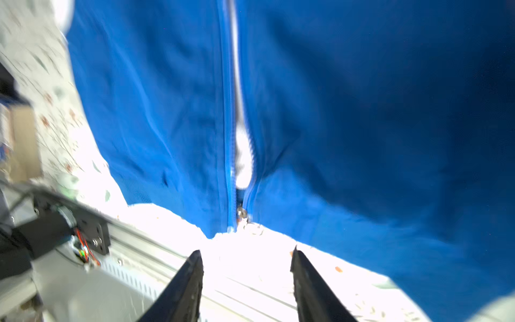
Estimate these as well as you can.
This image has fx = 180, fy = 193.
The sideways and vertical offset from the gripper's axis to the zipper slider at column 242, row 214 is 1.0 cm left and 4.2 cm down.
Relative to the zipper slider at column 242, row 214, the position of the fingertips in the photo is lower.
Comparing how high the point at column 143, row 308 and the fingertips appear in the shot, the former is lower.
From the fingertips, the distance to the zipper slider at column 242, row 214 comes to 8.9 cm.
